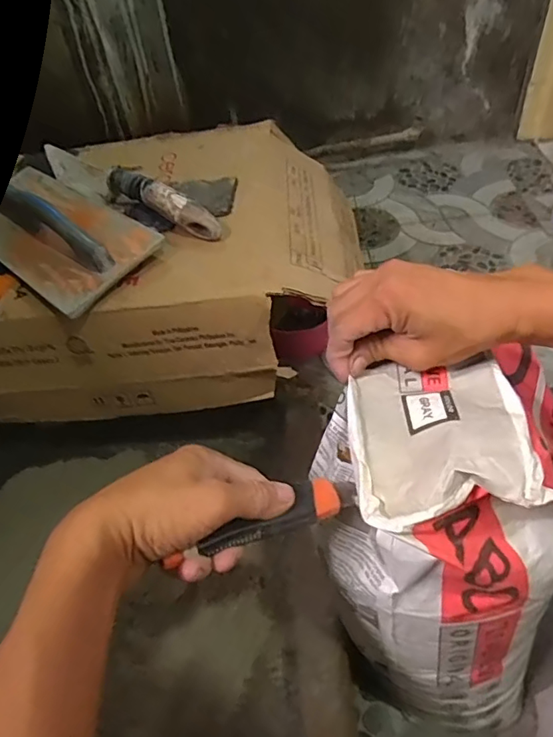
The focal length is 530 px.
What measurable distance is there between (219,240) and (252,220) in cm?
5.8

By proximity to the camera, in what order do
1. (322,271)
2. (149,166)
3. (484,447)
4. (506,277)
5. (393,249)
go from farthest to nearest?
(393,249), (149,166), (322,271), (506,277), (484,447)

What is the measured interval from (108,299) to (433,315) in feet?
1.299

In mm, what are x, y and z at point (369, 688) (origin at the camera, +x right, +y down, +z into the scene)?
(108, 375, 620)

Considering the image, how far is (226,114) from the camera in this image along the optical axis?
137.7 centimetres

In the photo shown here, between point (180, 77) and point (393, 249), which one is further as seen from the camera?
point (180, 77)

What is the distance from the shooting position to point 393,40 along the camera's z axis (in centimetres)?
124.8

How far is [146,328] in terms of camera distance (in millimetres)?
609

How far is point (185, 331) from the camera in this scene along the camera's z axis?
611 mm

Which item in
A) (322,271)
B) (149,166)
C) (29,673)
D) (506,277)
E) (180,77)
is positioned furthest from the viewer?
(180,77)

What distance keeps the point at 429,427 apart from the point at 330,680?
323 millimetres

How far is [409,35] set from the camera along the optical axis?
4.054 ft

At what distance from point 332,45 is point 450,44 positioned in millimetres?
275

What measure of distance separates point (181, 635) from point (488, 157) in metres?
1.300

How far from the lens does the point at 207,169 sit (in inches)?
30.85

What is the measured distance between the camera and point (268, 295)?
0.576 m

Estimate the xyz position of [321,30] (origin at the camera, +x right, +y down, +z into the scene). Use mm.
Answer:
(105, -791, 1240)

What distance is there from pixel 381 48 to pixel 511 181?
1.466 ft

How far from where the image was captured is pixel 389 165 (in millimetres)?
1406

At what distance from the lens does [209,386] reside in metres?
0.663

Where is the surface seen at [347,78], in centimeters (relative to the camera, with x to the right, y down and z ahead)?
(17.6, -71.5, 130.7)

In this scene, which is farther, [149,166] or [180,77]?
[180,77]

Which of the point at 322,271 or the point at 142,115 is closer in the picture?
the point at 322,271
